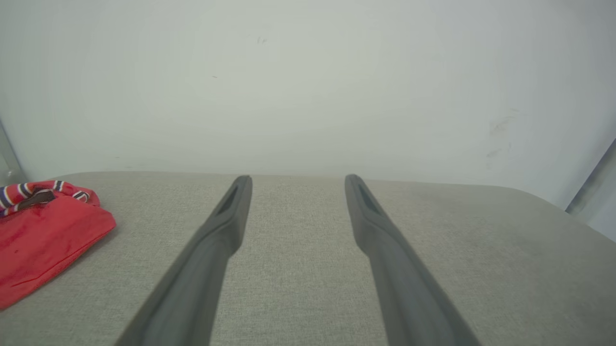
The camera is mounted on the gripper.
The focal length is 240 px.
Tell me the distance from the viewpoint to the point at x=390, y=98. I need it in mm. No need to be exact. Digits only. Answer: 629
Is the point at x=155, y=17 less than 1000 millimeters from the camera? Yes or no? Answer: yes
In this picture, how far from the camera is the point at x=564, y=64 in mm? No need to be exact. Digits only. Answer: 637
